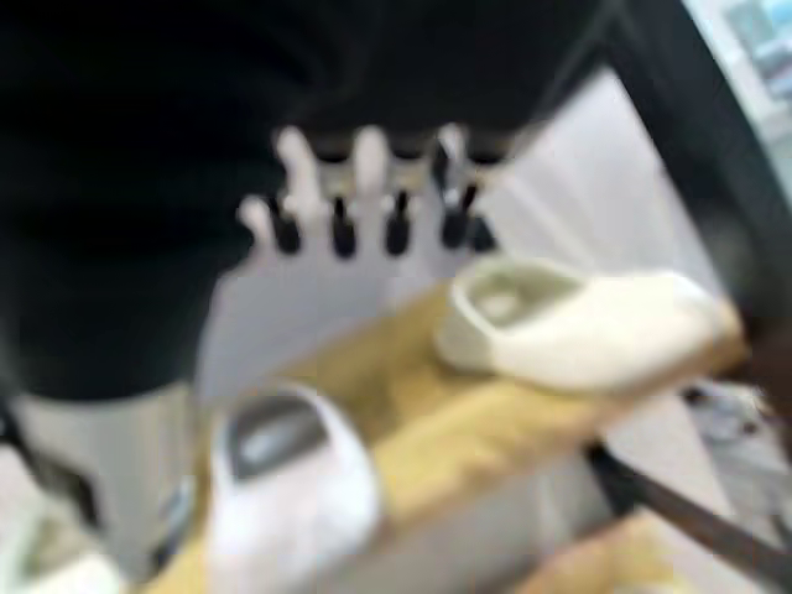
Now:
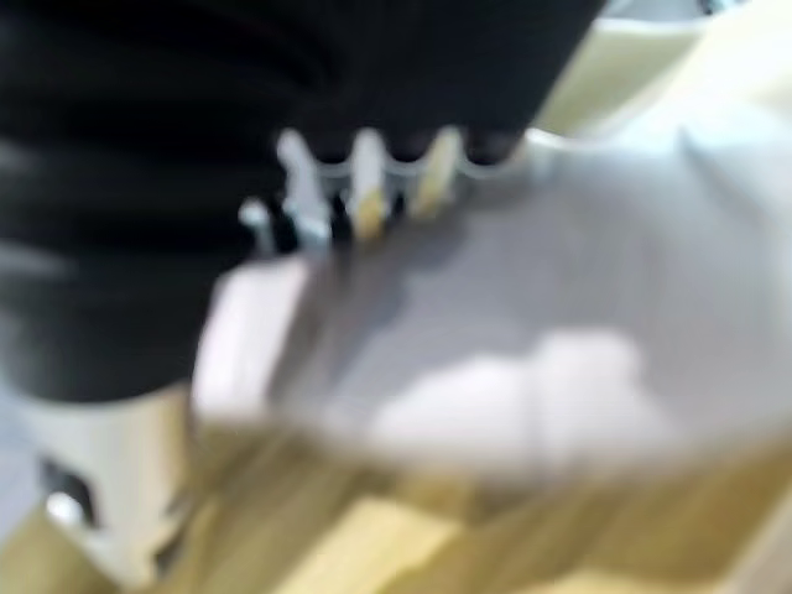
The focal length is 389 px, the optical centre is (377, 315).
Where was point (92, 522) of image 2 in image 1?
on the gripper
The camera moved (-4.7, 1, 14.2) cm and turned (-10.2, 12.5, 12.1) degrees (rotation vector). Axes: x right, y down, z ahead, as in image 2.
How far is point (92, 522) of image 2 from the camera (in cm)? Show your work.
In image 1: it moves with the camera, so can't triangulate
Estimated depth ~ 8.2 cm
